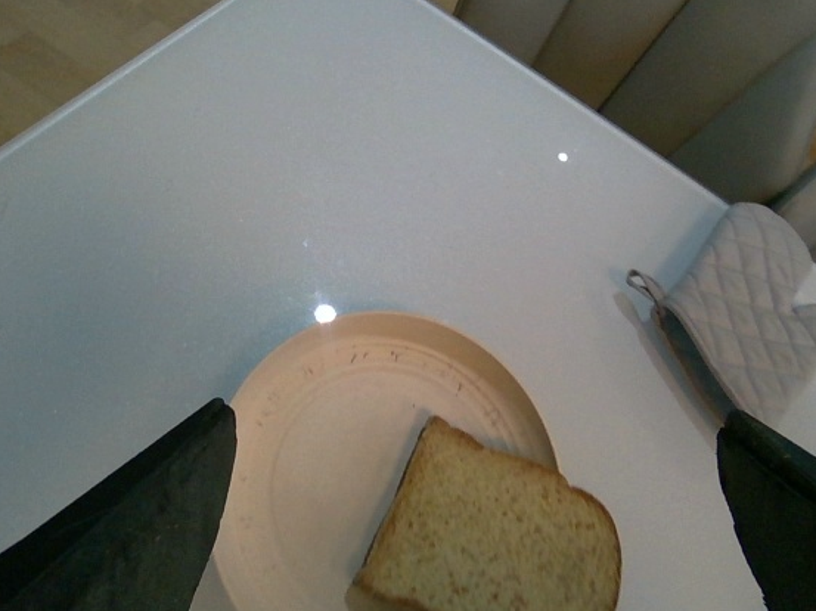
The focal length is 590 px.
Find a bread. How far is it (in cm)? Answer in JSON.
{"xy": [493, 545], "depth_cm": 33.5}
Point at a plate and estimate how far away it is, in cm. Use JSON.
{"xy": [325, 424], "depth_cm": 37.2}
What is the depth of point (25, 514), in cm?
30.6
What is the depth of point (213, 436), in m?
0.091
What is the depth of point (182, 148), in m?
0.453
